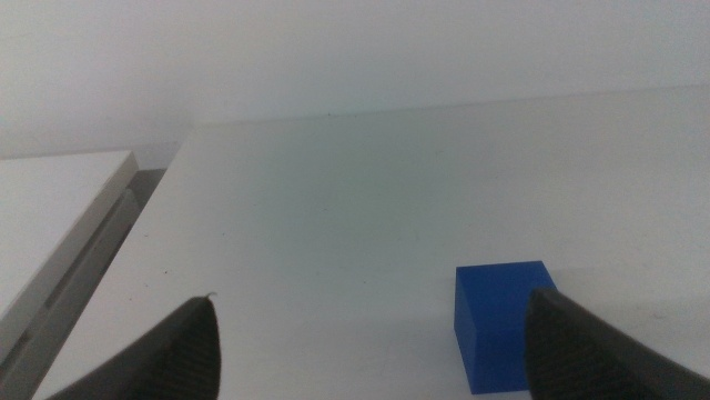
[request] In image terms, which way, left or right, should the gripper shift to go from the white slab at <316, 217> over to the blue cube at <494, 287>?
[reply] Right.
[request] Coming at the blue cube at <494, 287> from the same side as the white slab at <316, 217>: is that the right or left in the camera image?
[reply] Left.
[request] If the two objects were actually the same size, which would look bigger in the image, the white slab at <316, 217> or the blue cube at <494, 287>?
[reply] The blue cube.
